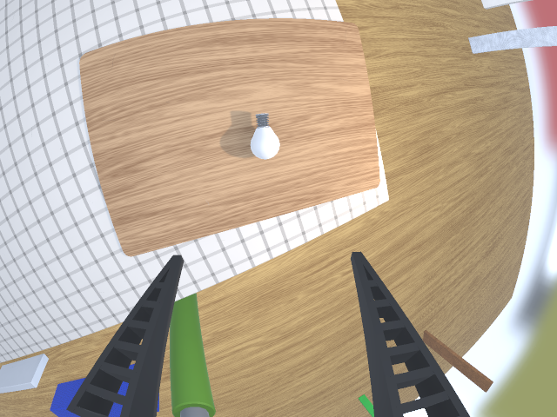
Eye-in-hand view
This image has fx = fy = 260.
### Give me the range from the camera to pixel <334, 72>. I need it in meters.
0.328 m.

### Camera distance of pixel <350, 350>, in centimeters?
182.2 cm.

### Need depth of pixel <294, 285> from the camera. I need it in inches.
57.1 in.

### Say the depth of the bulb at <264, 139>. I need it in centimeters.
28.7 cm.

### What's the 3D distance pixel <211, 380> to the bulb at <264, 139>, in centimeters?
176.5 cm.

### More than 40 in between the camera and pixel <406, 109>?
Yes.

